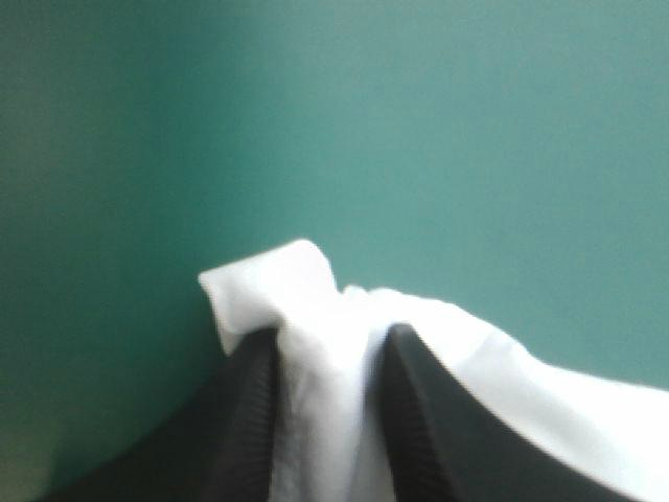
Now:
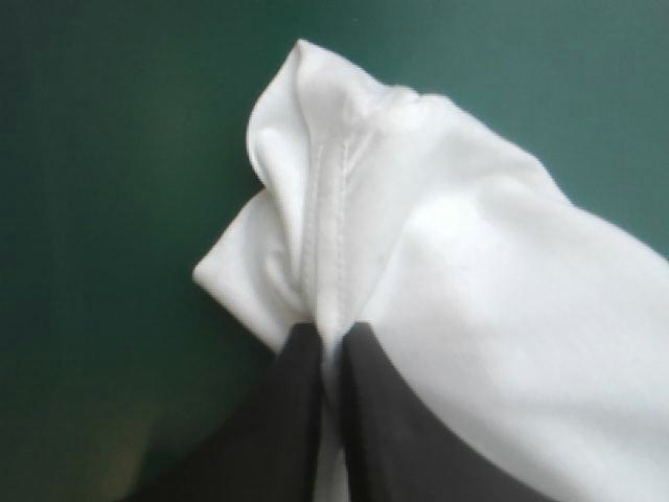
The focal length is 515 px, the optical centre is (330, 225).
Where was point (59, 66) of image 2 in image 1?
out of view
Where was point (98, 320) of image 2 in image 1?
out of view
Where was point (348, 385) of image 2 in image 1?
on the gripper
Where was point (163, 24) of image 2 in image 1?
out of view
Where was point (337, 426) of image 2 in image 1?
on the gripper
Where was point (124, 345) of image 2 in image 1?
out of view
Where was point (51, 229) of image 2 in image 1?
out of view
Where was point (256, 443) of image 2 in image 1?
on the gripper
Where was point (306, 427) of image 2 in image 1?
on the gripper
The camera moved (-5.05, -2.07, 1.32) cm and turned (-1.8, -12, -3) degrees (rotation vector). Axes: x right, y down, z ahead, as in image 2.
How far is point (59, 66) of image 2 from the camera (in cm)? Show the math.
In image 1: out of view, so can't triangulate
Depth: about 15.2 cm
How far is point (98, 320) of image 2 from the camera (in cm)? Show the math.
In image 1: out of view, so can't triangulate
Depth: about 13.3 cm
